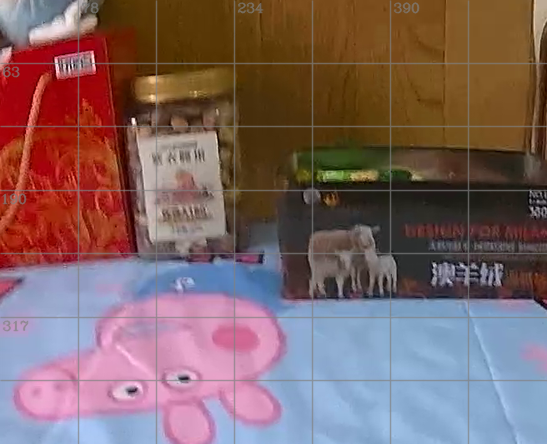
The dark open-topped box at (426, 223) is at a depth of fifteen inches.
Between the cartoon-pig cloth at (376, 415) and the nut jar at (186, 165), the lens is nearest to the cartoon-pig cloth.
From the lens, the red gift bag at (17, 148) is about nineteen inches away.
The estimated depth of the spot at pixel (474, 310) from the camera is fifteen inches.
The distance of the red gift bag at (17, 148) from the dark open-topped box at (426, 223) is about thirteen inches.
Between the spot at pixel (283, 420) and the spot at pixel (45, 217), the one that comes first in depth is the spot at pixel (283, 420).
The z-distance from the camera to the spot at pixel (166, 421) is eleven inches.
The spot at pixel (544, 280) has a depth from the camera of fifteen inches.
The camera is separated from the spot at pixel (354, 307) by fifteen inches.
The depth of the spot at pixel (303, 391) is twelve inches.
